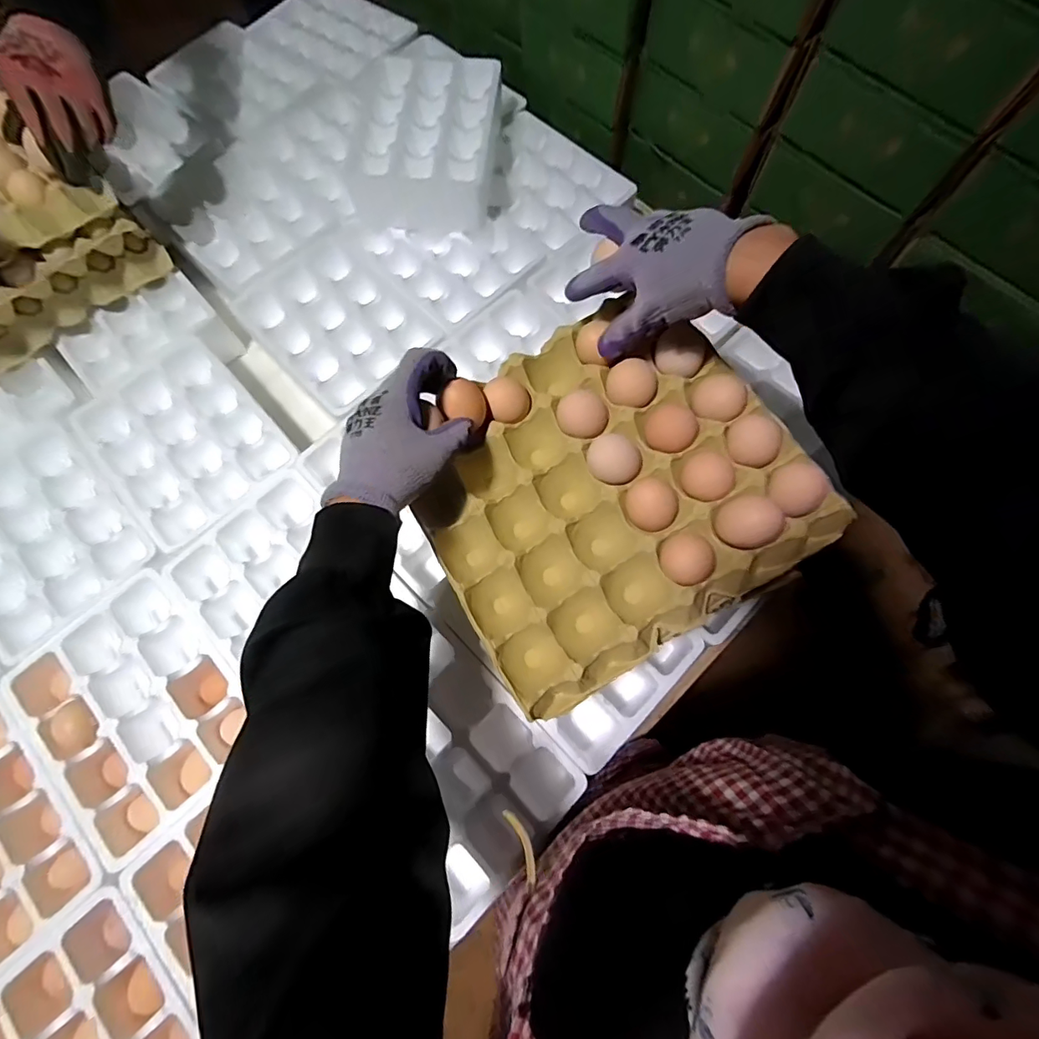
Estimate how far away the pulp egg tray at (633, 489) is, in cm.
40.8
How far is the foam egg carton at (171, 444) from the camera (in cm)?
61.9
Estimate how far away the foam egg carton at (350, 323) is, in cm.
66.6
